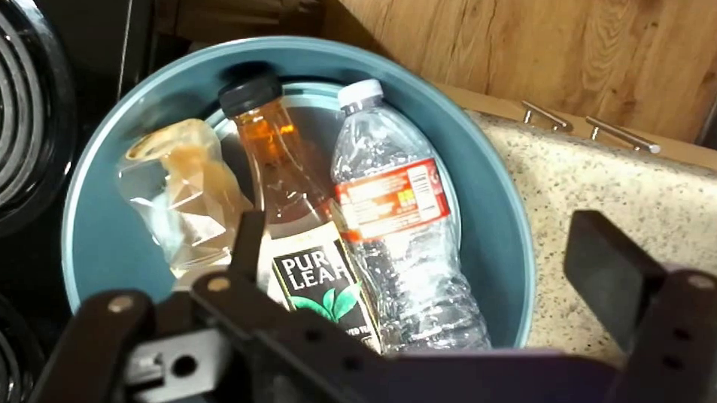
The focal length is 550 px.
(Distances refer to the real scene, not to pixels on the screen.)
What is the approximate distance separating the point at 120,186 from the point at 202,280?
25.2 centimetres

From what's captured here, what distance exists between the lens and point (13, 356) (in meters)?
0.455

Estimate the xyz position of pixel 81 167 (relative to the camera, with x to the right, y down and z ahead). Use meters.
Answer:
(-0.169, -0.021, 0.325)

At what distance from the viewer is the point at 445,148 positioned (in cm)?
36.7

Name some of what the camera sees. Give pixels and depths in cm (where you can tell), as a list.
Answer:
- clear bottle (402, 222)
- brown-tinted bottle (296, 204): 35.1 cm

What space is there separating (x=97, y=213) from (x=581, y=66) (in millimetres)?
1132

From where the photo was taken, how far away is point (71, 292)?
0.351 metres

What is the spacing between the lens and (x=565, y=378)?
0.095 m

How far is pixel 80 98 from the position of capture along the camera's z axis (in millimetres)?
388

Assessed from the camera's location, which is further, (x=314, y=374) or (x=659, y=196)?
(x=659, y=196)

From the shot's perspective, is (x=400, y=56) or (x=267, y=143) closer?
(x=267, y=143)

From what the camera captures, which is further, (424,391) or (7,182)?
(7,182)

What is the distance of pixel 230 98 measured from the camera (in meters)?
0.338

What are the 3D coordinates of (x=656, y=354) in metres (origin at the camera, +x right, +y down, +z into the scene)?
(0.047, 0.024, 0.092)

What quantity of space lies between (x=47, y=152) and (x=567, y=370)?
0.410 meters

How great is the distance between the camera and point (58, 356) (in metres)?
0.091

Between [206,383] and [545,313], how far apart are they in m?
0.406

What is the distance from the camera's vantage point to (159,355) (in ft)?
0.356
